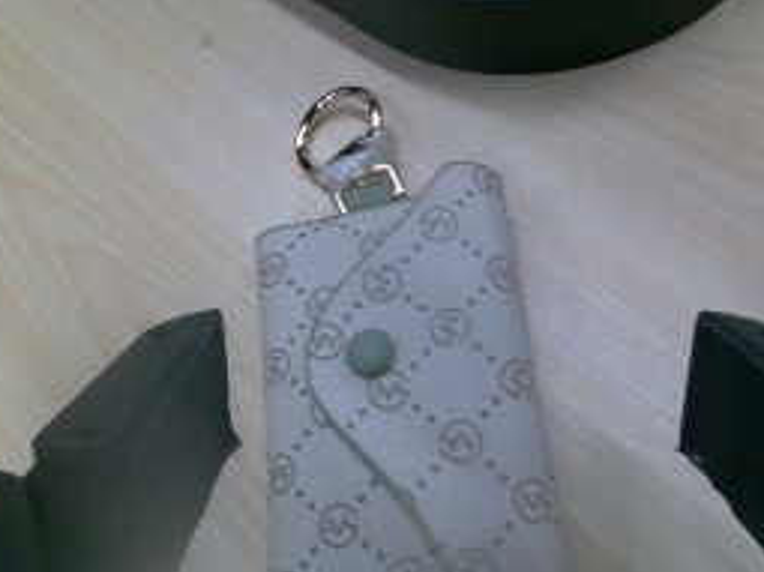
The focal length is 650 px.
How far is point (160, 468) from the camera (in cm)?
7.3
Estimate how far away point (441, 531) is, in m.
0.124
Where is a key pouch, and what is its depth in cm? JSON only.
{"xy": [417, 546], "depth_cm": 13.1}
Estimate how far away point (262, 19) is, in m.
0.212
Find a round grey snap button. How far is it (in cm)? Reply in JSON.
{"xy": [370, 348], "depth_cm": 13.8}
